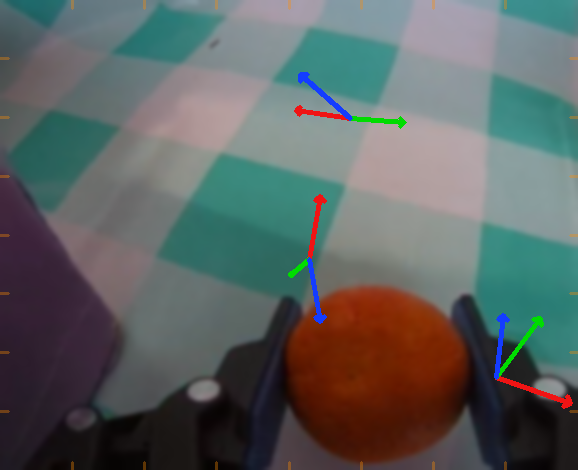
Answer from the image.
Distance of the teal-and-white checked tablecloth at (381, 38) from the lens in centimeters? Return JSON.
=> {"value_cm": 23.8}
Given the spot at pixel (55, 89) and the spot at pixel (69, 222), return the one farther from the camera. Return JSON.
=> {"value": "spot at pixel (55, 89)"}
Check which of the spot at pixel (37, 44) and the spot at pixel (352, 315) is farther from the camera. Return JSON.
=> {"value": "spot at pixel (37, 44)"}
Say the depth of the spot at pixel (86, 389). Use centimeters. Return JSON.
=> {"value_cm": 11.8}
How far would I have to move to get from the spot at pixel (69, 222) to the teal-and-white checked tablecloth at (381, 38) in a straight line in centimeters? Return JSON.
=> {"value_cm": 20.1}
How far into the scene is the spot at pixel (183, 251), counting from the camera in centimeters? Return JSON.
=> {"value_cm": 15.8}
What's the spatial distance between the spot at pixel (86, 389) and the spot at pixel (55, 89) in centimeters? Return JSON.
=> {"value_cm": 18.4}
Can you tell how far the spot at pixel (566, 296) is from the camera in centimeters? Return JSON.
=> {"value_cm": 14.0}
